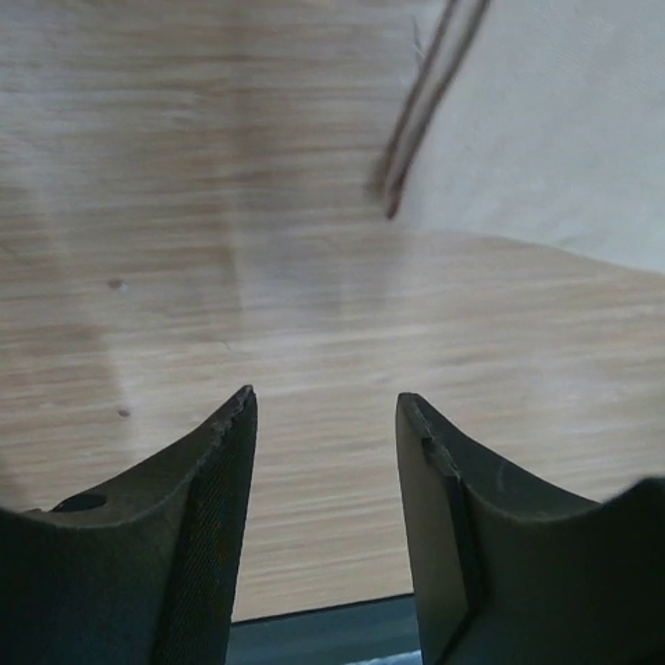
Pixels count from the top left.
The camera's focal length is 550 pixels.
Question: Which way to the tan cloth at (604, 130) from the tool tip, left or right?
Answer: Right

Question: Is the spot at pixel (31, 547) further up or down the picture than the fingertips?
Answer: Down

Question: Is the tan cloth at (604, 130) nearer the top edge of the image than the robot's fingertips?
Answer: Yes

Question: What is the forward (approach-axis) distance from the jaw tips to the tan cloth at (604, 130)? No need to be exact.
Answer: About 5cm

